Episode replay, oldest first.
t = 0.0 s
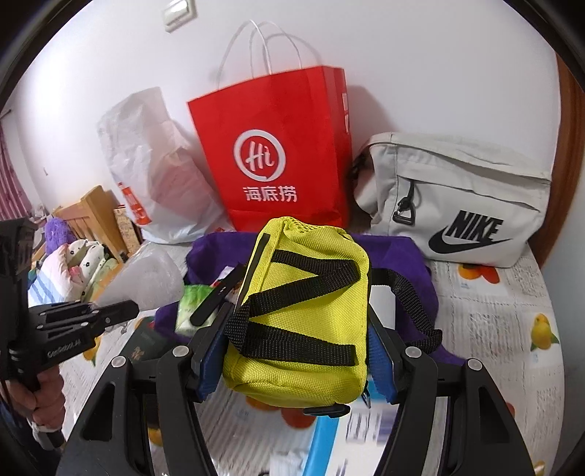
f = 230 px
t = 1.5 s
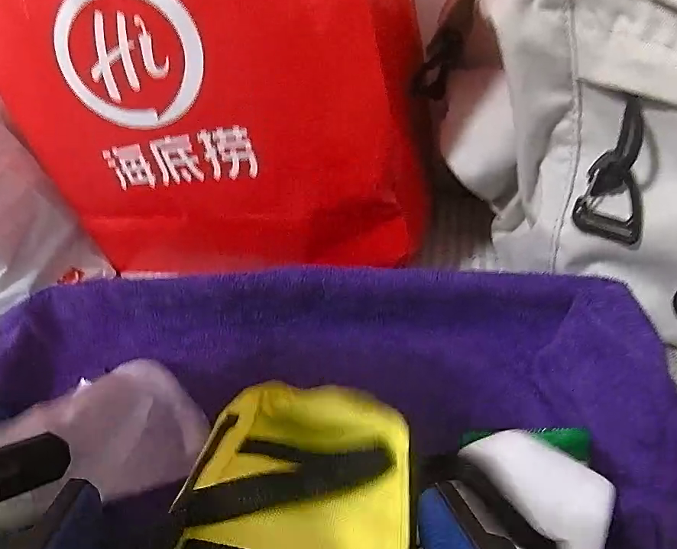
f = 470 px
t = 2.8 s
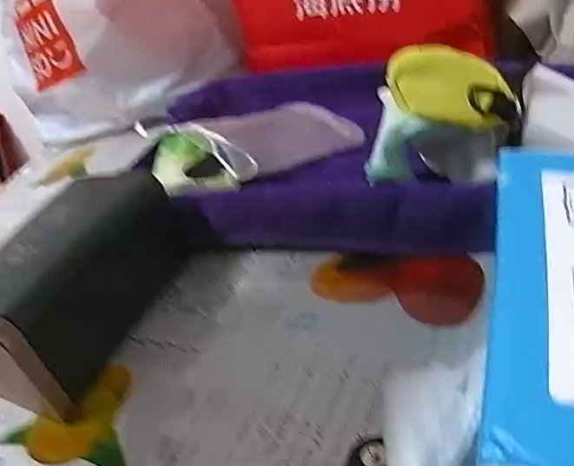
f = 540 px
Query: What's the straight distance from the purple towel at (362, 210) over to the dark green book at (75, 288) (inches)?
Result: Somewhere around 5.6in.
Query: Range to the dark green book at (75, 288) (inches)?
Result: Its depth is about 9.3in.
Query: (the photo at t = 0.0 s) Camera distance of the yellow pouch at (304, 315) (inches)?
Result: The depth is 4.0in.
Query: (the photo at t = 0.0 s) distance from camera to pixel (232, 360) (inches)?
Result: Maybe 3.4in.
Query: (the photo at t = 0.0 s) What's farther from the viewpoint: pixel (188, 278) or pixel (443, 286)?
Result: Pixel (188, 278) is more distant.
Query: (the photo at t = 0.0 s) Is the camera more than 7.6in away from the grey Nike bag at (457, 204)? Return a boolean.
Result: True
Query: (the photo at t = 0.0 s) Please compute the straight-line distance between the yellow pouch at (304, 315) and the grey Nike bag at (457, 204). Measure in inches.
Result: Looks like 10.6in.
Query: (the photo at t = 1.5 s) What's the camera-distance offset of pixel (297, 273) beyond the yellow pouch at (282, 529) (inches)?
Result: Close to 5.2in.
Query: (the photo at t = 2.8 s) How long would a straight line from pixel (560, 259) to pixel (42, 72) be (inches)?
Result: About 20.5in, straight-line.
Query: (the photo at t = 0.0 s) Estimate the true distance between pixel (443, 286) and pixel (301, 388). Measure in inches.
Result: I'd say 11.4in.
